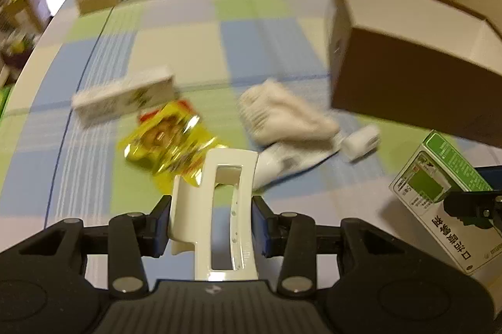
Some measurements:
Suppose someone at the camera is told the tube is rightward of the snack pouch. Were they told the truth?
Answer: yes
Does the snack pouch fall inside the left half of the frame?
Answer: yes
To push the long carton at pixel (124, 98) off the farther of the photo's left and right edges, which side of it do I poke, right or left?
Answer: left
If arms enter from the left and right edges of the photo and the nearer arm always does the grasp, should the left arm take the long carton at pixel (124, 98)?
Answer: yes
